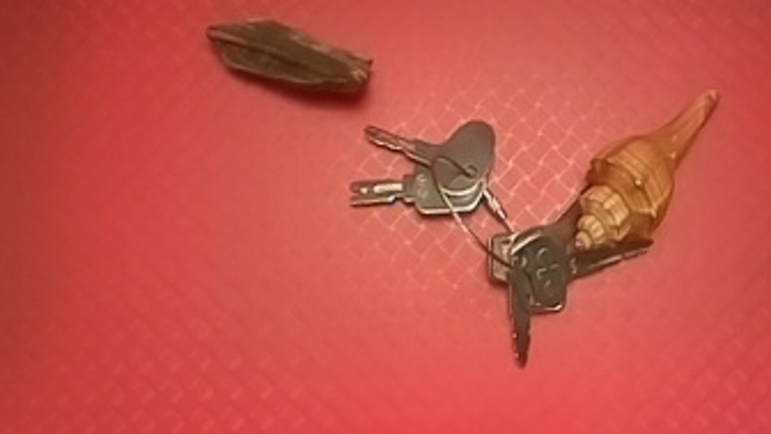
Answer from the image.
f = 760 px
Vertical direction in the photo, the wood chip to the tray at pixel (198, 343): down.
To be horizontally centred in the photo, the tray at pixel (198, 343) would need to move right.
